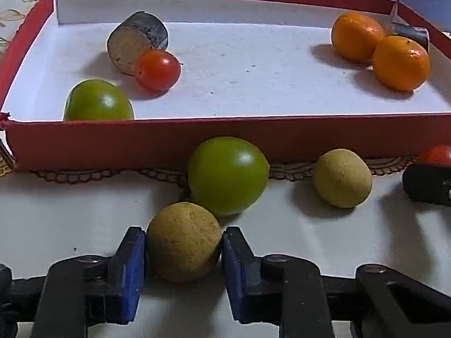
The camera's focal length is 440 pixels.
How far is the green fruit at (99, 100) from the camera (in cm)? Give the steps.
Real size ~ 3.0 cm
Edge pixels: (66, 100), (128, 100)
Apparent size = 128 - 66 = 62 px
Depth = focal length * real size / apparent size = 440 * 3.0 / 62 = 21.3 cm
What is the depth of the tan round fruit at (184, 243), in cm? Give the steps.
Real size ~ 2.8 cm
Edge pixels: (184, 201), (184, 283)
Apparent size = 283 - 201 = 82 px
Depth = focal length * real size / apparent size = 440 * 2.8 / 82 = 15.0 cm
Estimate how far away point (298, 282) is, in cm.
9.0
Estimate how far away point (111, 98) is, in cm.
20.5
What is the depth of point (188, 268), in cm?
14.3
